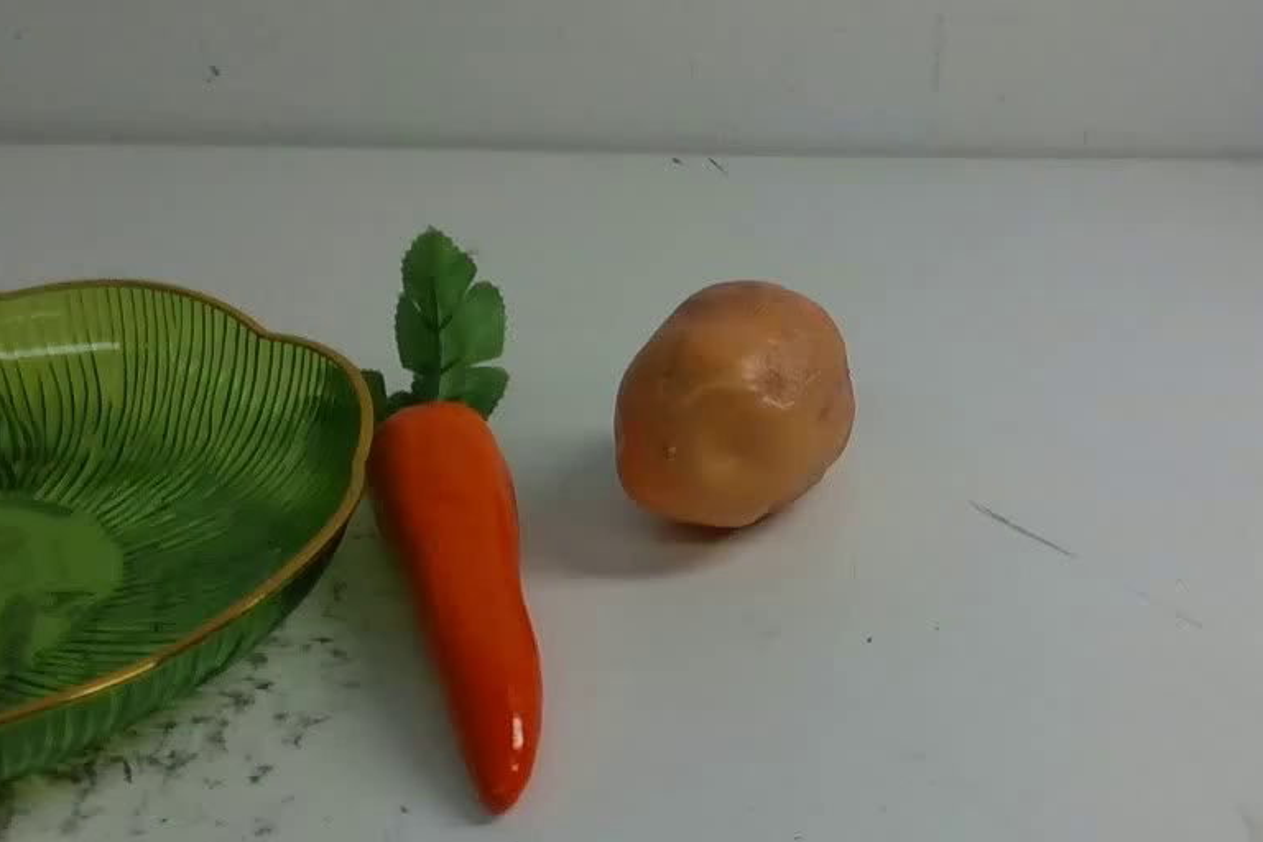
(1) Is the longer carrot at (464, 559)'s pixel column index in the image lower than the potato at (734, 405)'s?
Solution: yes
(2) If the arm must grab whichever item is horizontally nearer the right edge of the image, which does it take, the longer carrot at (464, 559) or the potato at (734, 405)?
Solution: the potato
